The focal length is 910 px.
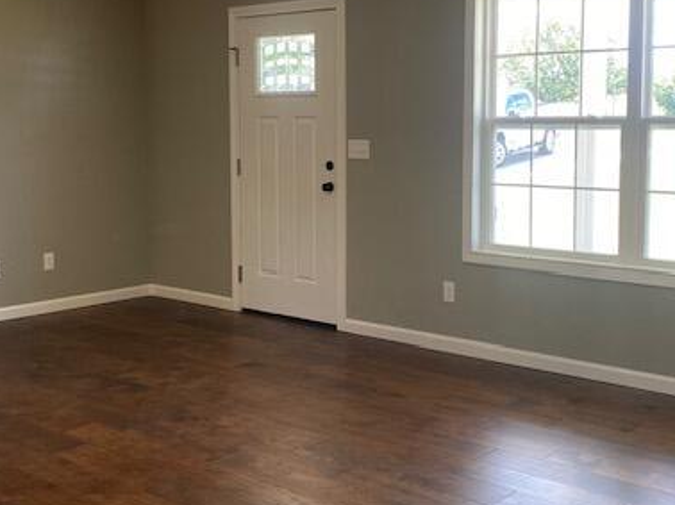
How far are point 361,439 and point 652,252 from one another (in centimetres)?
178

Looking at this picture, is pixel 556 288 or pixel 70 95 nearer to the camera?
pixel 556 288

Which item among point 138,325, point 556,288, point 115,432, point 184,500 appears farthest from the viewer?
point 138,325

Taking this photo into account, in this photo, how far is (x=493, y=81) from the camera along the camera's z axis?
5032mm

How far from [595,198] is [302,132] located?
2.06 meters

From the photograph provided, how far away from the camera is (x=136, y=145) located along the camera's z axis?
687 centimetres

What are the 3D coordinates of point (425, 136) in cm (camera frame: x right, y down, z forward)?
(51, -68, 527)

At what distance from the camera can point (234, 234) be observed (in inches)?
253

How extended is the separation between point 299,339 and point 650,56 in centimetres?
261

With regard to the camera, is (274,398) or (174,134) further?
(174,134)

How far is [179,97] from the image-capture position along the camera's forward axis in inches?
262

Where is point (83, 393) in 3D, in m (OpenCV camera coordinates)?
(-1.26, 0.70, 4.55)

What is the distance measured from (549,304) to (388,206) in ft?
3.87

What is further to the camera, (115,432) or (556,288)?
(556,288)

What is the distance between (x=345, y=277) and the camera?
5780 millimetres

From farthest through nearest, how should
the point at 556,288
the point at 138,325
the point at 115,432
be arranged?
the point at 138,325, the point at 556,288, the point at 115,432

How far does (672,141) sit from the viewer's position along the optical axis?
173 inches

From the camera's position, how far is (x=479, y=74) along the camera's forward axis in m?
5.01

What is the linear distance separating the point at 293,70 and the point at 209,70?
801mm

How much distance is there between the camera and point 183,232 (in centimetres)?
678

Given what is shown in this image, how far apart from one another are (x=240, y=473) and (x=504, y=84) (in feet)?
8.66

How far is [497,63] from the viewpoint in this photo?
16.4ft

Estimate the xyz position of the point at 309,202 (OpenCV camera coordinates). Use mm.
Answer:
(-181, -330, 5963)
